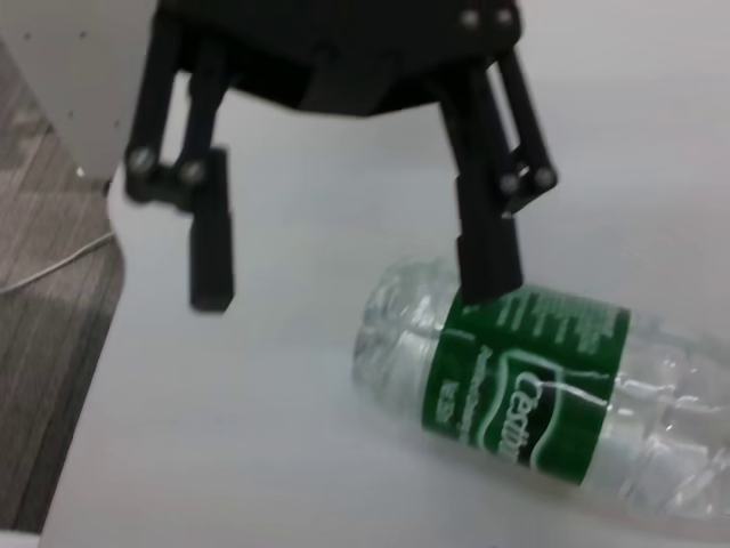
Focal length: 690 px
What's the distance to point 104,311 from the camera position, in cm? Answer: That's 129.5 cm.
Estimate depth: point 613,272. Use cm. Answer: It's roughly 29.4 cm from the lens.
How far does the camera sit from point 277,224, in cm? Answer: That's 32.6 cm.
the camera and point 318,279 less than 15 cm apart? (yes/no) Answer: no
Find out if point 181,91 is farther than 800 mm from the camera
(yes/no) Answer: no
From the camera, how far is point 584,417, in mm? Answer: Close to 207 mm.
